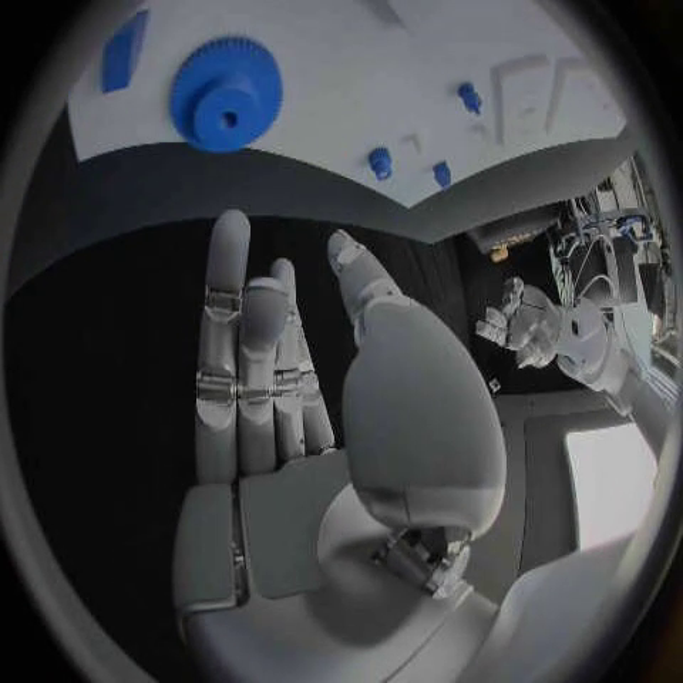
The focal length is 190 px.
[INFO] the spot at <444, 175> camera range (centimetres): 17
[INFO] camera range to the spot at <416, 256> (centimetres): 128
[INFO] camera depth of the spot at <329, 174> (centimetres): 18
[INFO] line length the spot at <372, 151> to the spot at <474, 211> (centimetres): 39
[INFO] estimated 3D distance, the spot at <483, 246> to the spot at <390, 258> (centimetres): 78
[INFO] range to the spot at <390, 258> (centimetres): 104
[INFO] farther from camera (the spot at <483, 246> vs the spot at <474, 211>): spot at <483, 246>
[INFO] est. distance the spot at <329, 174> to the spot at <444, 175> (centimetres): 13
